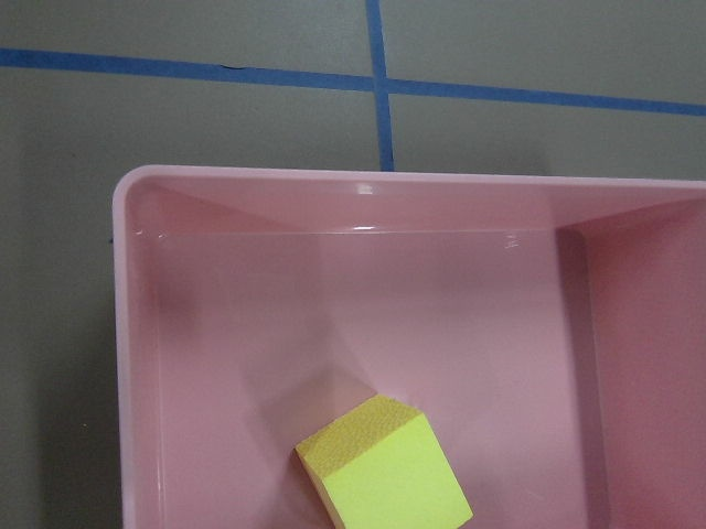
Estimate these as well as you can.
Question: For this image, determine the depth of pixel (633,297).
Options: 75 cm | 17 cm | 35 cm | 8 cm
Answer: 35 cm

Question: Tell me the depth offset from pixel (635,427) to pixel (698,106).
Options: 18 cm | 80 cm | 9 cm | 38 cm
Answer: 9 cm

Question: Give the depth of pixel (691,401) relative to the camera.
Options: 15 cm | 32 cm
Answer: 32 cm

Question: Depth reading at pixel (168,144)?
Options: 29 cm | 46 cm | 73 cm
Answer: 29 cm

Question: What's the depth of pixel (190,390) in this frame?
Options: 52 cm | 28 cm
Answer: 28 cm

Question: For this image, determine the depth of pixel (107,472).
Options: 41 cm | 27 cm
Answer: 27 cm

